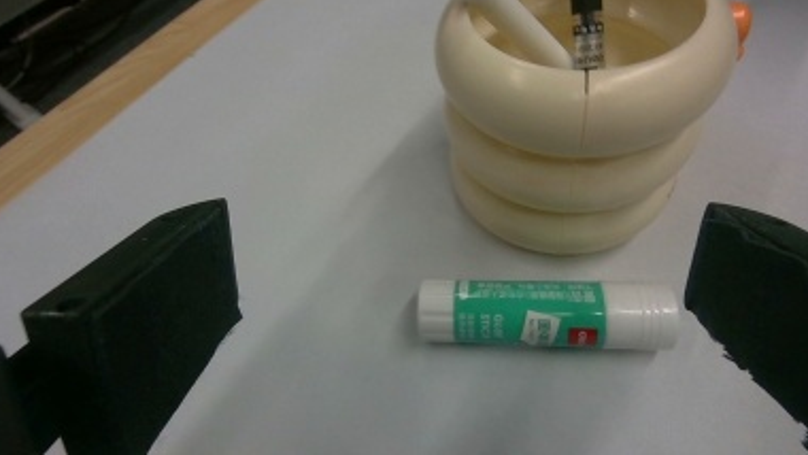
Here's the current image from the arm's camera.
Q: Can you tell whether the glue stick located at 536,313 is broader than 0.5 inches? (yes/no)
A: Yes
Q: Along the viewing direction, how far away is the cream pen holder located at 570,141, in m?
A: Approx. 0.15 meters
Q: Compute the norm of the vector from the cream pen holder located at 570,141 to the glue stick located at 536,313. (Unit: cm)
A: Approx. 7 centimeters
